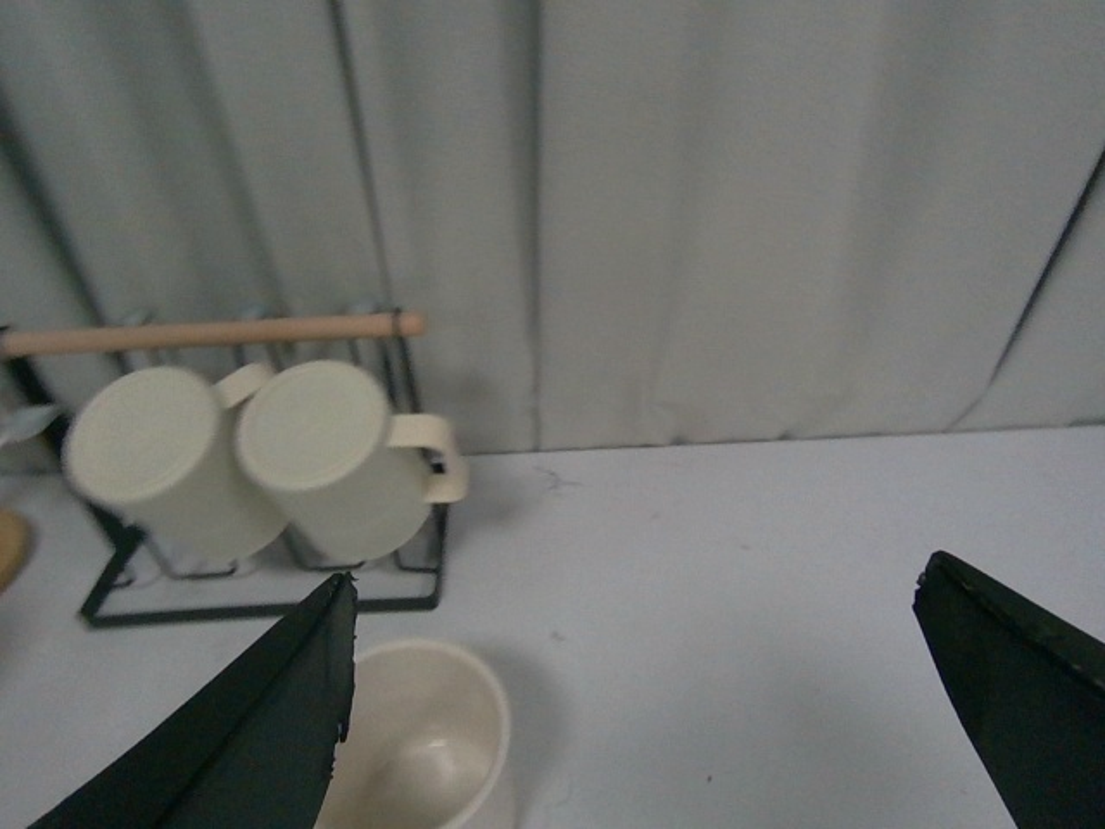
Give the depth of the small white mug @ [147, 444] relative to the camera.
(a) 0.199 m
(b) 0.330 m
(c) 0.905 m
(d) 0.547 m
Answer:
b
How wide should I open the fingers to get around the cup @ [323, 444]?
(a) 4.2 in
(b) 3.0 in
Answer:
b
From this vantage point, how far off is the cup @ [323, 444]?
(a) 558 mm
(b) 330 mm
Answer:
b
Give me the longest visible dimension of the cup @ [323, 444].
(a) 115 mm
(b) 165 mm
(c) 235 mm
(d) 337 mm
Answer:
a
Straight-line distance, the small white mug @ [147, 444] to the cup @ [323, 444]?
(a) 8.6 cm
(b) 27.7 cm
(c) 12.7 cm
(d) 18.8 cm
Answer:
a
